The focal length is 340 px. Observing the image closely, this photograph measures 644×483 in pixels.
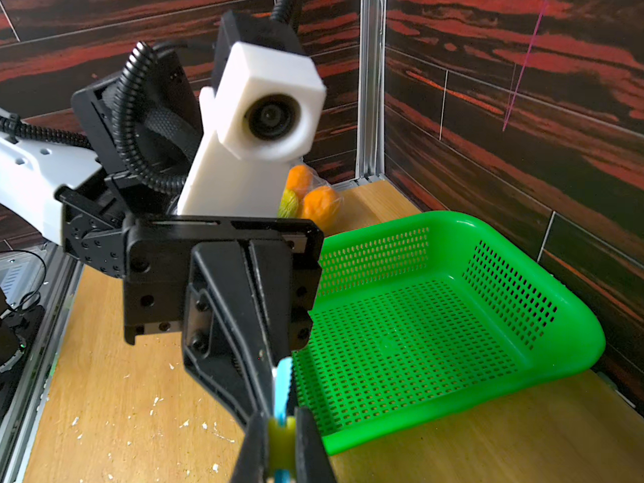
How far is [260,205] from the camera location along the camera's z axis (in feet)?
0.548

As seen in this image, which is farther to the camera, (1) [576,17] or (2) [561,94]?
(2) [561,94]

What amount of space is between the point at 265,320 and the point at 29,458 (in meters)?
0.494

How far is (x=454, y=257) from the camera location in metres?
0.569

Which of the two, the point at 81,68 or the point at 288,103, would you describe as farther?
the point at 81,68

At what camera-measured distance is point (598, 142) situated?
1.270 feet

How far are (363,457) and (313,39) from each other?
2.257 feet

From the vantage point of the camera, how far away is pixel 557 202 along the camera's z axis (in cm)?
44.9

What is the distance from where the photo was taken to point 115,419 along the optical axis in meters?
0.415

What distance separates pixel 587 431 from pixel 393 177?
54.8 centimetres

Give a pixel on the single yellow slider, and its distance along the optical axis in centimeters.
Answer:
(281, 443), 8.6 centimeters

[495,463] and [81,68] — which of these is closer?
[495,463]

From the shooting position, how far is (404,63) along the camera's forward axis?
0.662 m

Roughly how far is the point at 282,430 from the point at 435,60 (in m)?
0.612

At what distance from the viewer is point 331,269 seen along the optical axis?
1.744ft

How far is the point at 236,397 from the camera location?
0.134 m

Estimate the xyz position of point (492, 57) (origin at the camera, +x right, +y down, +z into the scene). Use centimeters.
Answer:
(21.6, -22.4, 47.5)

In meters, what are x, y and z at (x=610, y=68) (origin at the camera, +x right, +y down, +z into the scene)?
(0.263, -0.151, 0.357)
